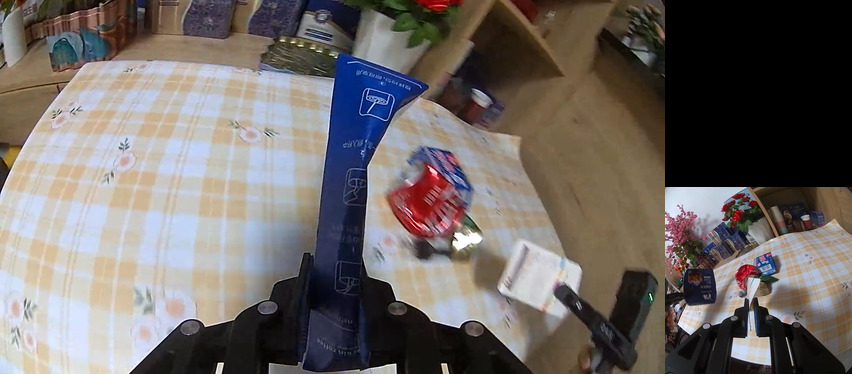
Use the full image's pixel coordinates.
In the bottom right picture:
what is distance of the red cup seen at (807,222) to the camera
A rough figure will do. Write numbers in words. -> forty-one centimetres
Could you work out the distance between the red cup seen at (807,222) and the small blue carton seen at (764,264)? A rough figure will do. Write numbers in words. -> forty-four centimetres
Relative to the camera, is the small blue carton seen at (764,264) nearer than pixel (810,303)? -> no
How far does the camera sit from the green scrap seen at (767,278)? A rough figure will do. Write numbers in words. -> twenty-seven centimetres
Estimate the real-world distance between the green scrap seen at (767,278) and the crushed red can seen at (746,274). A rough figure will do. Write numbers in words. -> eight centimetres
